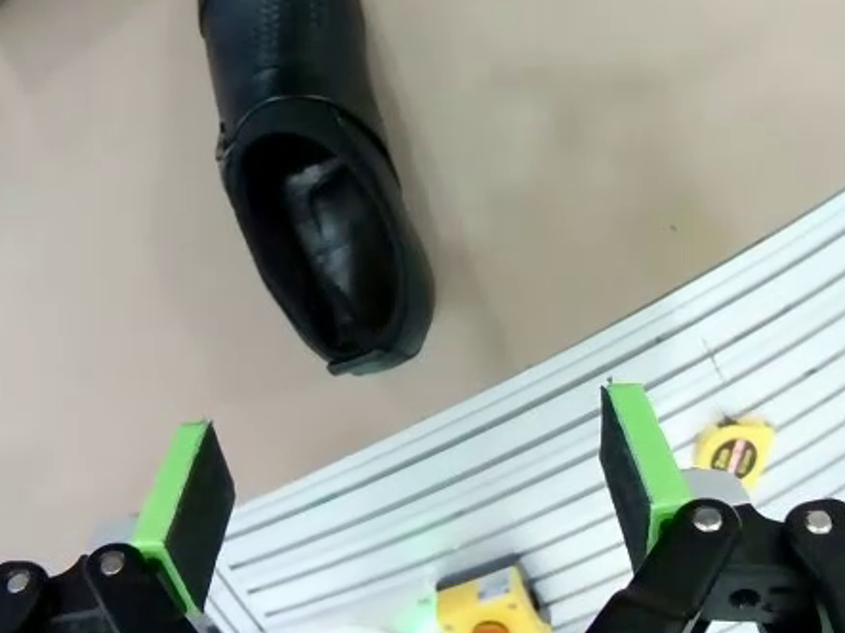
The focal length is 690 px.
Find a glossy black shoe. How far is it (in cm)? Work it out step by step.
Position in the image: (308, 170)
Edges: (220, 140), (375, 99)
Span in pixels = sqrt((375 - 220)**2 + (140 - 99)**2) = 160 px
Physical span ~ 7.3 cm
Distance = focal length * physical span / span in pixels = 690 * 7.3 / 160 = 31.5 cm
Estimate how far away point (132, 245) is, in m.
0.405
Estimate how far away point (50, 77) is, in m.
0.399
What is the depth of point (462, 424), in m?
0.532
